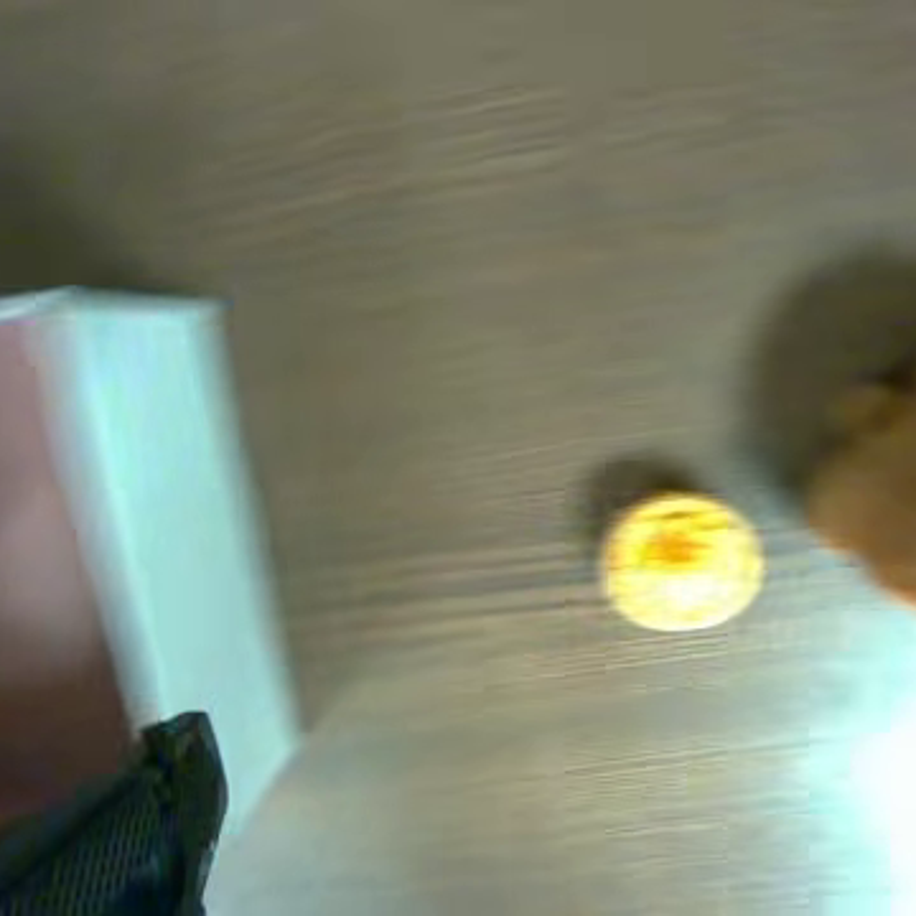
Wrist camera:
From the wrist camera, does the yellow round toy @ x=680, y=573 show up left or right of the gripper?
right
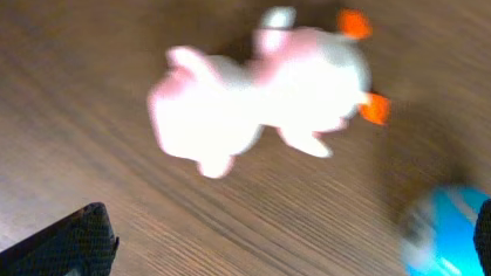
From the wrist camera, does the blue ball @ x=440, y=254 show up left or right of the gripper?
right
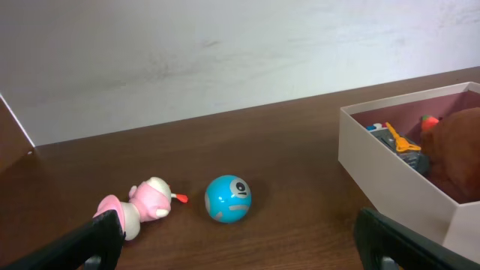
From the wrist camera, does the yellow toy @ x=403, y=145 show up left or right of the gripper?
right
